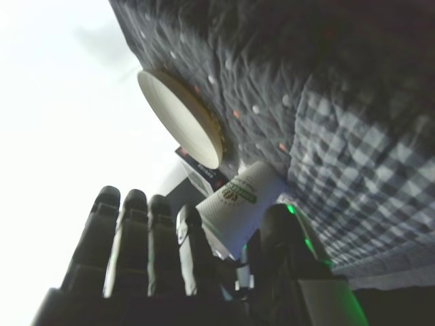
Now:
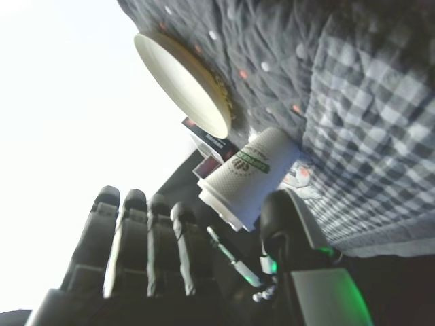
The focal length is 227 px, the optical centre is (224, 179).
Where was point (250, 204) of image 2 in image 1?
[237, 233]
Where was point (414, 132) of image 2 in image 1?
[381, 173]
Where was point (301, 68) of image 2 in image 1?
[286, 114]
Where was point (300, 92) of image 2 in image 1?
[285, 133]
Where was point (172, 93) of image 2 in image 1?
[169, 124]
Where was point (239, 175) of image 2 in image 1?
[228, 204]
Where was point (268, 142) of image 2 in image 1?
[256, 175]
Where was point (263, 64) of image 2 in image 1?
[254, 107]
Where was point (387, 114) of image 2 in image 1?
[358, 157]
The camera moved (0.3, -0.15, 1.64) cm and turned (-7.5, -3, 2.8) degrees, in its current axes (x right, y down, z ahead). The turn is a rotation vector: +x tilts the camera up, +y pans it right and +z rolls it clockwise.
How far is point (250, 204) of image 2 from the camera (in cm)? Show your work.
Same point in image 1: (237, 233)
Lens distortion: small
Without the rotation = (237, 233) rotated by (7.5, 3, -2.8) degrees = (250, 202)
Shift in y = 202 − 204 = -2 px, too small to triangulate
Estimated depth ≈ 24.7 cm
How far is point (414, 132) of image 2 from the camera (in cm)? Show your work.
Same point in image 1: (381, 173)
Lens distortion: too large to triangulate
Estimated depth ≈ 13.9 cm
